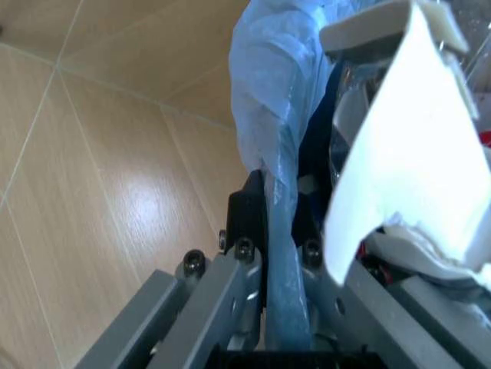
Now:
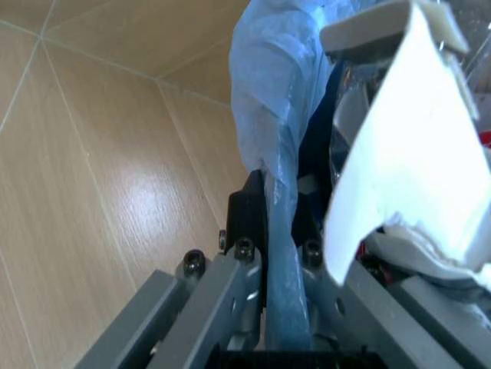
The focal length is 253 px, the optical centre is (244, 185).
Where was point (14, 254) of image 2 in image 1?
[37, 257]
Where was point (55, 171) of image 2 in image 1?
[71, 184]
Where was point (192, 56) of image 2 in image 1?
[190, 82]
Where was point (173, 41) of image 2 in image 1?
[173, 68]
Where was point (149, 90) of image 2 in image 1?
[152, 112]
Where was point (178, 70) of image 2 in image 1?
[178, 94]
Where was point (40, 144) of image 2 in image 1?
[57, 160]
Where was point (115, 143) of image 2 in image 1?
[123, 159]
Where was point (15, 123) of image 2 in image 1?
[36, 142]
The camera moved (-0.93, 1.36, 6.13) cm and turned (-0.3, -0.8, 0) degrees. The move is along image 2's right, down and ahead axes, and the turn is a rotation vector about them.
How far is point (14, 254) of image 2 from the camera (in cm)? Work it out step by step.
Match in image 1: (37, 257)
Lens distortion: small, but non-square pixels can throw off triangulation
Depth ≈ 35.9 cm
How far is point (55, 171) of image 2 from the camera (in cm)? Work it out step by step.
Match in image 1: (71, 184)
Lens distortion: small
Without the rotation = (71, 184) rotated by (0.3, 0.8, 0) degrees = (76, 183)
Parallax in x = 76 − 55 = 21 px
Pixels from centre = 76 − 244 = -168 px
Depth = (focal length × move right − pixels from centre × move ahead) ÷ parallax = (253 × (-0.93) − (-168) × 6.13) ÷ 21 = (-235.29 − (-1029.84)) ÷ 21 = 794.55 ÷ 21 = 37.8 cm
